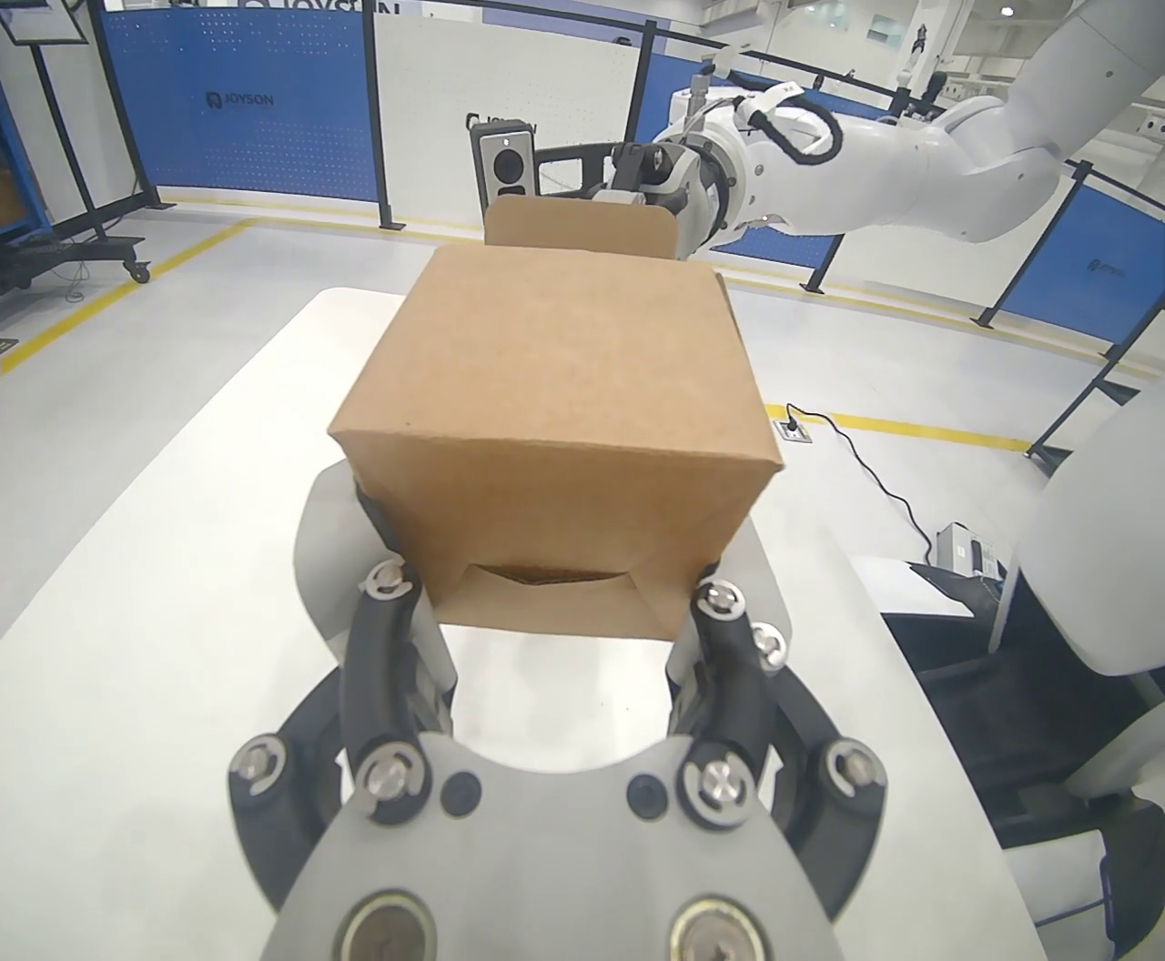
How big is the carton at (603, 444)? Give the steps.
Actual size ~ 8.1 cm
Edge pixels: (330, 427), (781, 456)
Size in the image = sqrt((781 - 330)**2 + (456 - 427)**2) = 452 px
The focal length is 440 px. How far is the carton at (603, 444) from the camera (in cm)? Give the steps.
Distance = focal length * actual size / size in the image = 440 * 8.1 / 452 = 7.9 cm
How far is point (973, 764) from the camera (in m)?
0.52
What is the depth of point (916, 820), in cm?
23.2
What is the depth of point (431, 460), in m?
0.08
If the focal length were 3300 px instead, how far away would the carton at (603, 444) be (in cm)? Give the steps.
Distance = focal length * actual size / size in the image = 3300 * 8.1 / 452 = 59.1 cm
